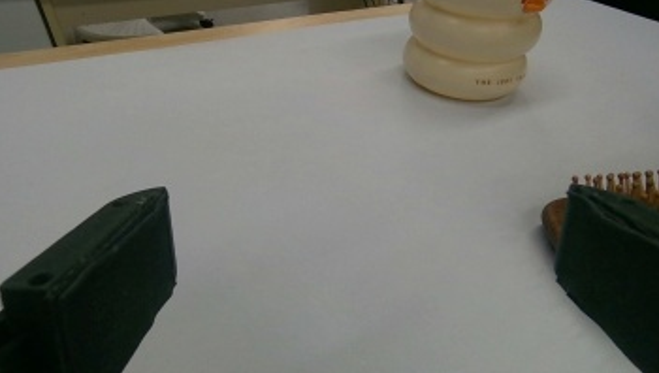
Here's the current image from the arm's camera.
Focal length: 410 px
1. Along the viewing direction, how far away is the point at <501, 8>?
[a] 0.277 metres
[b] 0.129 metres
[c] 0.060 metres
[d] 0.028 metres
a
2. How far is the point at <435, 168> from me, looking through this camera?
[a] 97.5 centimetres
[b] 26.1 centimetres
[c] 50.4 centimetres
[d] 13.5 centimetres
b
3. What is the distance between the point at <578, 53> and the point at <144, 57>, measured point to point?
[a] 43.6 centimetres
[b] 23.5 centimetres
a
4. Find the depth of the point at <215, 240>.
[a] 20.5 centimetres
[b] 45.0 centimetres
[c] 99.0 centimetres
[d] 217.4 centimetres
a
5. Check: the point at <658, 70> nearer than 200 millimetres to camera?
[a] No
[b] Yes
a
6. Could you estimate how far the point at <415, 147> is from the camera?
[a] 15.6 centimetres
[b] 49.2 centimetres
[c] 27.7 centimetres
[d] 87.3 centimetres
c
